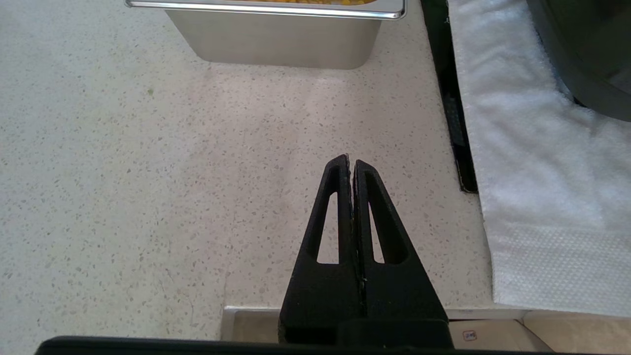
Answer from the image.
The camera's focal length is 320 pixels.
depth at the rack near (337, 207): no rack visible
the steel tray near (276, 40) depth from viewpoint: 327 mm
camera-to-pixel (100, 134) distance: 340 mm
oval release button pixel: not in view
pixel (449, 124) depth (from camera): 332 mm
